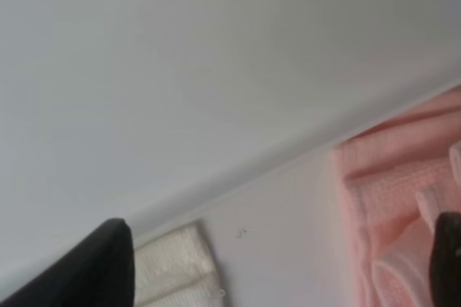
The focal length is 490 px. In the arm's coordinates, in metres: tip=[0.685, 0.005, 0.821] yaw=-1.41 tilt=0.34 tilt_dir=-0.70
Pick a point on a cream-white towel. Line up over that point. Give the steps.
Cream-white towel: pixel (174, 266)
Spot straight below the gripper: (217, 150)
Error right in the picture ~ -0.019 m
Error up in the picture ~ -0.050 m
Picture right, in the arm's axes = (cos(yaw), sin(yaw)) = (cos(-1.41), sin(-1.41)) = (0.160, -0.987)
Picture up, in the arm's axes = (-sin(yaw), cos(yaw)) = (0.987, 0.160)
Move = error right * picture right + error up * picture up = -0.019 * (0.160, -0.987) + (-0.050) * (0.987, 0.160) = (-0.052, 0.011) m
New position = tip + move = (0.685, 0.005) + (-0.052, 0.011) = (0.633, 0.016) m
Length of the move = sqrt((-0.052)**2 + 0.011**2) = 0.053 m
Lined up to begin with (within 0.02 m)? 0.053 >= 0.02, so no
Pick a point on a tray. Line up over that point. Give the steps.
Tray: pixel (243, 40)
Spot straight below the gripper: (217, 150)
Error right in the picture ~ 0.011 m
Error up in the picture ~ 0.046 m
Picture right, in the arm's axes = (cos(yaw), sin(yaw)) = (cos(-1.41), sin(-1.41)) = (0.160, -0.987)
Picture up, in the arm's axes = (-sin(yaw), cos(yaw)) = (0.987, 0.160)
Move = error right * picture right + error up * picture up = 0.011 * (0.160, -0.987) + 0.046 * (0.987, 0.160) = (0.047, -0.003) m
New position = tip + move = (0.685, 0.005) + (0.047, -0.003) = (0.732, 0.002) m
Length of the move = sqrt(0.047**2 + (-0.003)**2) = 0.047 m
Lined up to begin with (within 0.02 m)? 0.047 >= 0.02, so no
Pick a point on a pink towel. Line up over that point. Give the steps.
Pink towel: pixel (421, 177)
Spot straight below the gripper: (217, 150)
Error right in the picture ~ 0.091 m
Error up in the picture ~ -0.017 m
Picture right, in the arm's axes = (cos(yaw), sin(yaw)) = (cos(-1.41), sin(-1.41)) = (0.160, -0.987)
Picture up, in the arm's axes = (-sin(yaw), cos(yaw)) = (0.987, 0.160)
Move = error right * picture right + error up * picture up = 0.091 * (0.160, -0.987) + (-0.017) * (0.987, 0.160) = (-0.002, -0.093) m
New position = tip + move = (0.685, 0.005) + (-0.002, -0.093) = (0.683, -0.088) m
Length of the move = sqrt((-0.002)**2 + (-0.093)**2) = 0.093 m
Lined up to begin with (within 0.02 m)? 0.093 >= 0.02, so no
